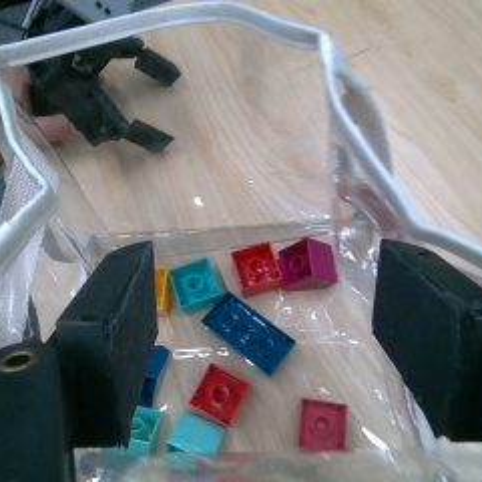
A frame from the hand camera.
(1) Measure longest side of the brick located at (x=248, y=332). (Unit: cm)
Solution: 6 centimetres
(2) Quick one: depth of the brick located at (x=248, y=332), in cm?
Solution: 32 centimetres
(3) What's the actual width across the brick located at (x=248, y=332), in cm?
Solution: 3 centimetres
